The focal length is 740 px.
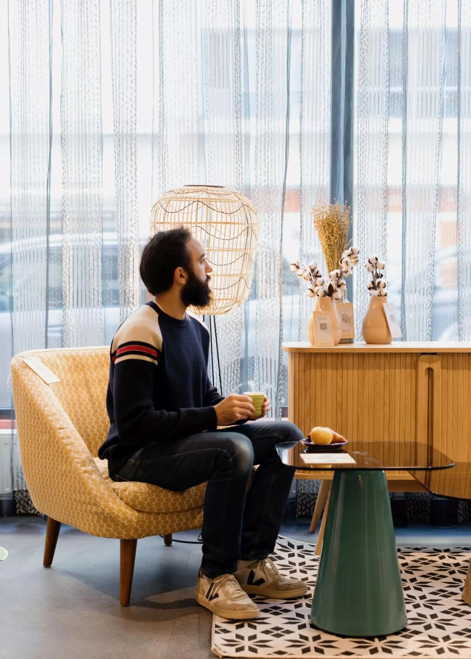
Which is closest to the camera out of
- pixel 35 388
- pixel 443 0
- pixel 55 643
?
pixel 55 643

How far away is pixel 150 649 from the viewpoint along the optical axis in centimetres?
218

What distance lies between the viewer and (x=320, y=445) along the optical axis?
7.93 feet

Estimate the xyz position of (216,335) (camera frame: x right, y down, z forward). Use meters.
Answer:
(-0.09, 0.03, 3.38)

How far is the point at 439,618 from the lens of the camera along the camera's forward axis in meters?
2.38

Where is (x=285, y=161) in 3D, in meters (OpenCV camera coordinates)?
(0.23, -0.79, 3.47)

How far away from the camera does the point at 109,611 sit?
2461 mm

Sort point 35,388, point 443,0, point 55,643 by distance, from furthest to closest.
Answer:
point 443,0 > point 35,388 > point 55,643

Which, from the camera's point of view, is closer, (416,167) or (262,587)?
(262,587)

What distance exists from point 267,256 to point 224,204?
14.1 inches

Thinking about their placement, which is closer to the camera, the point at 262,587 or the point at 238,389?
the point at 262,587

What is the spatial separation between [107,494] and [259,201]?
163 centimetres

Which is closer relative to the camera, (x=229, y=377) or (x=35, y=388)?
(x=35, y=388)

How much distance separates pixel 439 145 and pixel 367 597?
7.03 feet

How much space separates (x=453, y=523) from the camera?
3.47 m

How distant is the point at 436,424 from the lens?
121 inches

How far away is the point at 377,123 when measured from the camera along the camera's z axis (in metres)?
3.47

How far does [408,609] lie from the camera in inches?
96.6

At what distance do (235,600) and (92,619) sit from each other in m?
0.47

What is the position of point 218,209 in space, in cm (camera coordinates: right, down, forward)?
(-8, -54, 328)

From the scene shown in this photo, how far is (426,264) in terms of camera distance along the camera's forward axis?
3.50m

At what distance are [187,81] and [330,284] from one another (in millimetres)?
1190

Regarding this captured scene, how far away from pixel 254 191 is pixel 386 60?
858 millimetres
